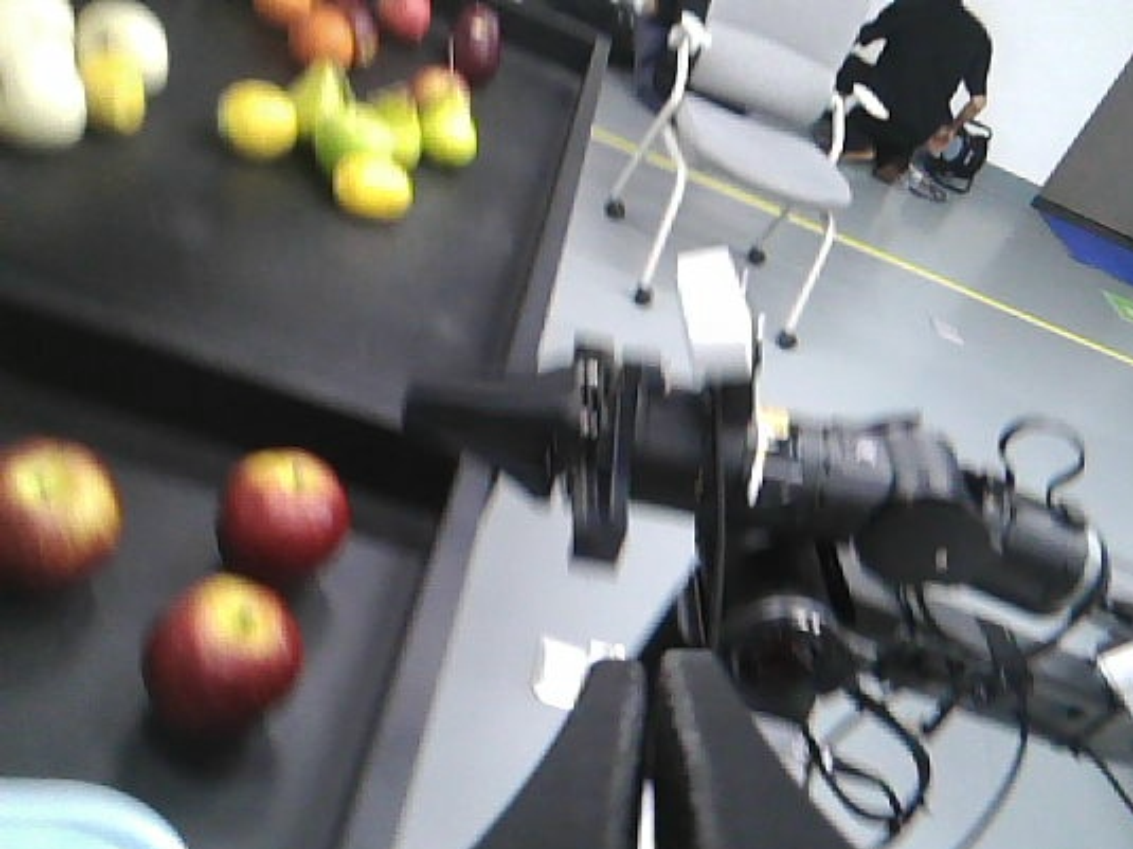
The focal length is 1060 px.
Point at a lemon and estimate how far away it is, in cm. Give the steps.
Pixel: (257, 111)
Edge pixels: (258, 81), (258, 159)
Size in the image = 159 - 81 = 78 px
Physical size ~ 8.2 cm
Depth = focal length * physical size / size in the image = 1060 * 8.2 / 78 = 111.4 cm
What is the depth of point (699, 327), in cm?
42.4
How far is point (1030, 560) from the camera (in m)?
0.50
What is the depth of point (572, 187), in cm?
119.1
